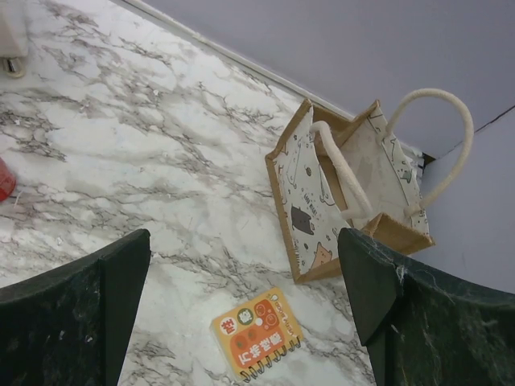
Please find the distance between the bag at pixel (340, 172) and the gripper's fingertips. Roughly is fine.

Distance is 16cm.

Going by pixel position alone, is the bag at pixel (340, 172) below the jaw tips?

No.

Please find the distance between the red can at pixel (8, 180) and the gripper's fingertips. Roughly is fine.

Distance is 39cm.

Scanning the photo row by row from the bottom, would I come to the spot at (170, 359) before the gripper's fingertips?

Yes.

